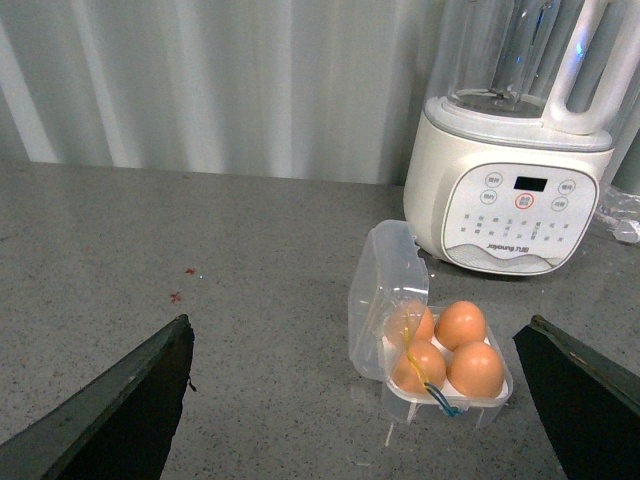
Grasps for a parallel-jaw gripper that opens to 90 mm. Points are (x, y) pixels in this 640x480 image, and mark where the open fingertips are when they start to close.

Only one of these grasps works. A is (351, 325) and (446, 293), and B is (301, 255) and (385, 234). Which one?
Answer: A

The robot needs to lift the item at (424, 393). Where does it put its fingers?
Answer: [[346, 256], [436, 281]]

